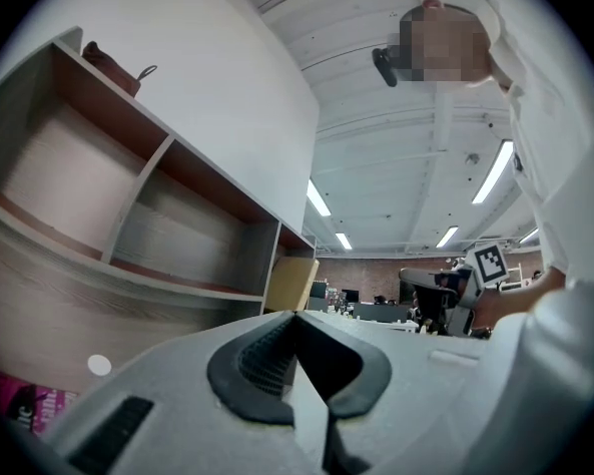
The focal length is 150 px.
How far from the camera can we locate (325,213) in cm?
268.9

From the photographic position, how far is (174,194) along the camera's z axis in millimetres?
279

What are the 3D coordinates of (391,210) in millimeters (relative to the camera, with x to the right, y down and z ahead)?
(2032, -575, 2944)

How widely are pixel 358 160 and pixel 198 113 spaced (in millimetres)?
2177

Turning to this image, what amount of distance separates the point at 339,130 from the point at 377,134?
484mm

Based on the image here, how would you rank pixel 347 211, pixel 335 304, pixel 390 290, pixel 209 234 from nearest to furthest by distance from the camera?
1. pixel 209 234
2. pixel 335 304
3. pixel 347 211
4. pixel 390 290

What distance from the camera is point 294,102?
82.5 centimetres

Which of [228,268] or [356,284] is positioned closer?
[228,268]

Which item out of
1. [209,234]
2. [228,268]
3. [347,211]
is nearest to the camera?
[209,234]

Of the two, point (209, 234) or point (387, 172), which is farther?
point (387, 172)

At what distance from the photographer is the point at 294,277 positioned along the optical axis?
520 millimetres

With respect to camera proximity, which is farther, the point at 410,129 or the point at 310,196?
the point at 310,196

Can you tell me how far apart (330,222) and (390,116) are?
9.016 ft

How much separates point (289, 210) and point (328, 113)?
1488mm

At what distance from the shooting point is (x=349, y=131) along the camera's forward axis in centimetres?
158.3

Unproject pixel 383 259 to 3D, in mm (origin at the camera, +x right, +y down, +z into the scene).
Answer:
(2940, 733, 4741)

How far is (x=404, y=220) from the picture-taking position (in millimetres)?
3168

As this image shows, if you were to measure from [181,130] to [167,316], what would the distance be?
1.472 feet

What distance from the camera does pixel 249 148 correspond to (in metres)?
0.50

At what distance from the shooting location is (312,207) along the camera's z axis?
333.5cm

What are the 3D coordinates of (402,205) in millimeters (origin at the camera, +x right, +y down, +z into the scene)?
(2151, -648, 2711)

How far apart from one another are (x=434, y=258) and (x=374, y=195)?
148.80 inches

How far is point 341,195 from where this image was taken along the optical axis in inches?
110.92
